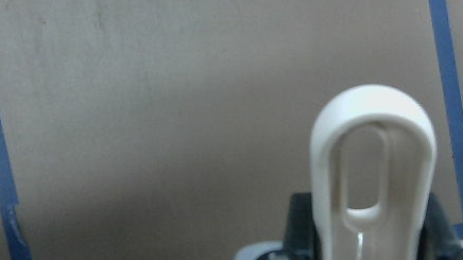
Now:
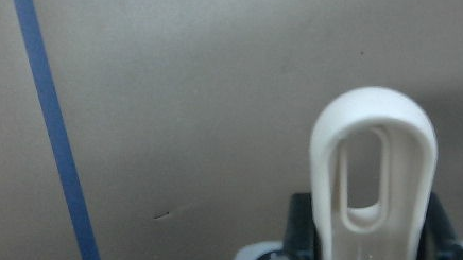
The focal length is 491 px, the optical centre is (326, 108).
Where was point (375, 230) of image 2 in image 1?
moved
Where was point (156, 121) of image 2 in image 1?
out of view
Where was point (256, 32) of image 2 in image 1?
out of view
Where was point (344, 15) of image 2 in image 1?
out of view
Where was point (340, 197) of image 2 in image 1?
moved
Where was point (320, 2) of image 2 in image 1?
out of view
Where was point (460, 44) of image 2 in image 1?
out of view
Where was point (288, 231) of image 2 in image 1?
on the gripper
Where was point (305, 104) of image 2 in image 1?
out of view
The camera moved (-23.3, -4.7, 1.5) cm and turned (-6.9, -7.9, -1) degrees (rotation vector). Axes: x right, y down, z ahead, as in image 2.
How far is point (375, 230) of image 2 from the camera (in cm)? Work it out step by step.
Match in image 1: it moved, so can't triangulate
Estimated depth ≈ 15.3 cm
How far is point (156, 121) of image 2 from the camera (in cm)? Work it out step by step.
Match in image 1: out of view, so can't triangulate
Estimated depth ≈ 25.7 cm
